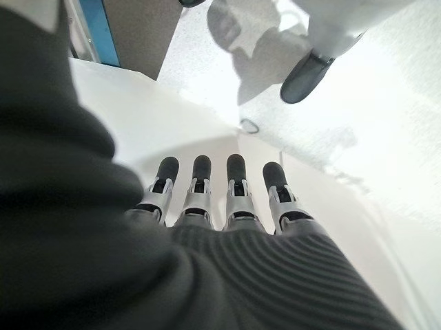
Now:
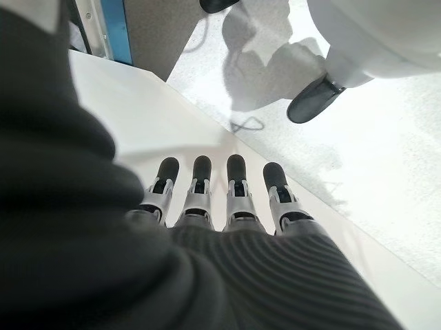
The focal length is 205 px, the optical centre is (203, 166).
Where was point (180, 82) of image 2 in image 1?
[169, 79]
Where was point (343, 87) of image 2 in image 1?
[331, 58]
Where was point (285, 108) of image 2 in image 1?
[277, 89]
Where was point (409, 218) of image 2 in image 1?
[416, 181]
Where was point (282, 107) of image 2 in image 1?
[274, 89]
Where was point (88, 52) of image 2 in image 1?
[75, 57]
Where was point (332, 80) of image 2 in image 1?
[318, 54]
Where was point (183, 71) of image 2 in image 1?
[171, 69]
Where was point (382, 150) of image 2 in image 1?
[379, 117]
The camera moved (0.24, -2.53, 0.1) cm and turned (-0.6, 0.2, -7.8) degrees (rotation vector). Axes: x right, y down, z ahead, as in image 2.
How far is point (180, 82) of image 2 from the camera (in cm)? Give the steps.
In image 1: (169, 79)
Lens distortion: small
With the camera's turn undone = (169, 79) rotated by (0.6, -0.2, 7.8) degrees = (180, 73)
Disparity in y = 73 - 82 = -9 px, too small to triangulate
Estimated depth ~ 59.8 cm
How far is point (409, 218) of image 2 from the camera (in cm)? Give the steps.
In image 1: (416, 181)
Lens distortion: small
With the camera's turn undone = (416, 181) rotated by (0.6, -0.2, 7.8) degrees = (410, 207)
Disparity in y = 207 - 218 = -11 px
Pixels from centre = 207 - 166 = 41 px
Depth = (focal length * move down - pixels from centre * move ahead) / disparity = (205 * (-2.53) - 41 * 0.1) / (-11) = (-518.65 - 4.1) / (-11) = -522.75 / (-11) = 47.5 cm
